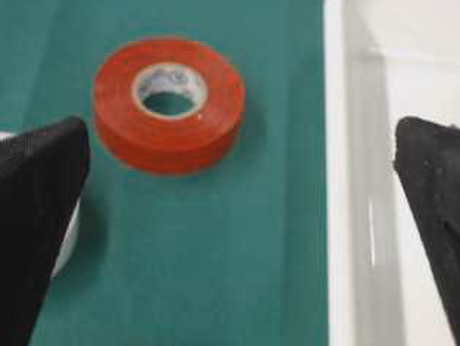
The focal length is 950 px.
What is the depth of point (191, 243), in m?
0.42
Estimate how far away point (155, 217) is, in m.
0.43
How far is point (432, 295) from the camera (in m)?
0.42
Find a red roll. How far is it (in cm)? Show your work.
Pixel: (149, 140)
Edge pixels: (93, 106), (243, 106)
Span in pixels = 243 - 93 = 150 px
Real span: about 7.0 cm
Depth = focal length * real span / span in pixels = 950 * 7.0 / 150 = 44.3 cm
